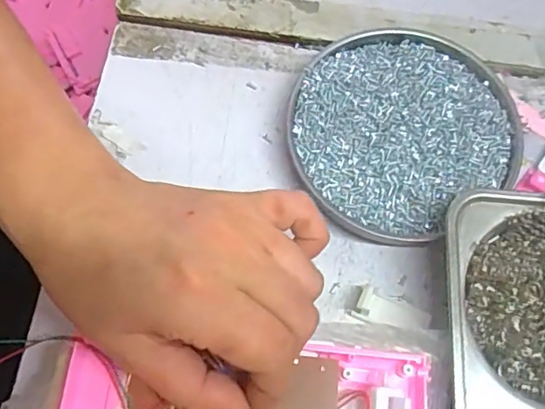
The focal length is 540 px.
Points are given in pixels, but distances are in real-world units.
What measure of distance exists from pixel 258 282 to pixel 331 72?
168mm

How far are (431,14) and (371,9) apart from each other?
41mm

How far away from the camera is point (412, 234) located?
297 millimetres

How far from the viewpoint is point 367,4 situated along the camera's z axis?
14.43 inches

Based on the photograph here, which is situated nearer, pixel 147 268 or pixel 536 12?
pixel 147 268

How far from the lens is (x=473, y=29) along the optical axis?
36.3cm

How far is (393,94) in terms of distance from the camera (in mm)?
328

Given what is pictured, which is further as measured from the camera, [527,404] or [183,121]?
[183,121]

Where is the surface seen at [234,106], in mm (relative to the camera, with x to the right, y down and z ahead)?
(-24, -63, 348)

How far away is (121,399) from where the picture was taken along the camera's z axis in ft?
0.83

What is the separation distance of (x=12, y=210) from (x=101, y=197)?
0.124 feet

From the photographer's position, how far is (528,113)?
34.1cm

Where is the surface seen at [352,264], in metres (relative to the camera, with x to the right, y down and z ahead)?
(0.046, 0.034, 0.312)

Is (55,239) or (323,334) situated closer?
(55,239)

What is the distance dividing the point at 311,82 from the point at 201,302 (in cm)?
17.6

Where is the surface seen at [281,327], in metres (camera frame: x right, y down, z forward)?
(0.004, 0.047, 0.207)

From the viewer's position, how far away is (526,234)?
27.8 centimetres

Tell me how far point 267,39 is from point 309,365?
0.22 meters

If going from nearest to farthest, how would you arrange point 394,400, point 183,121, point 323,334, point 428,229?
point 394,400 → point 323,334 → point 428,229 → point 183,121

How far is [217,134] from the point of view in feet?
1.11

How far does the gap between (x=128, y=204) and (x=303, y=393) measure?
0.380 ft

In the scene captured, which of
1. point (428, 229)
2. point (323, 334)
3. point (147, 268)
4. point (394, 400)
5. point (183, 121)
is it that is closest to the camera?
point (147, 268)

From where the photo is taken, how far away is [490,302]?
26.5cm
